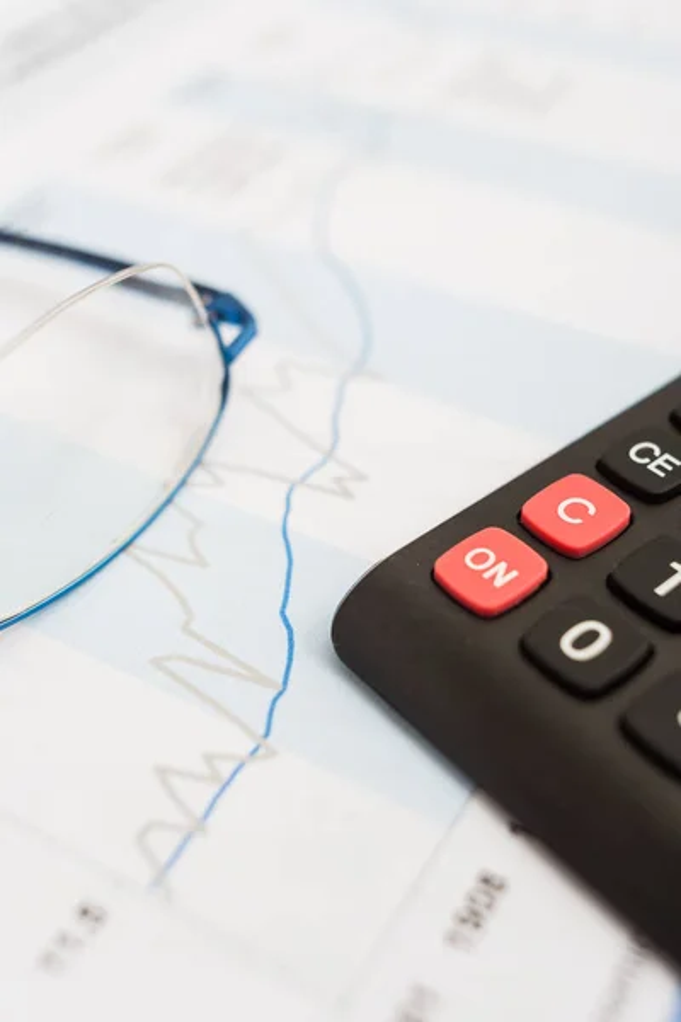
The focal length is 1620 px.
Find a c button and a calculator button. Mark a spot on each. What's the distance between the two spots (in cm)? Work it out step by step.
C button: pixel (576, 515), depth ≈ 17.8 cm
Calculator button: pixel (586, 646), depth ≈ 16.5 cm
Gap across the image ≈ 1.3 cm
Depth gap = 17.8 − 16.5 = 1.3 cm
Distance = √(gap across the image² + depth gap²) = √(1.3² + 1.3²) = 1.8 cm
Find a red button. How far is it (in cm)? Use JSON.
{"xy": [491, 571], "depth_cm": 17.3}
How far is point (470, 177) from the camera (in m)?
0.263
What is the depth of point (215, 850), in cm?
16.1
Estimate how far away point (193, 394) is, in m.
0.216
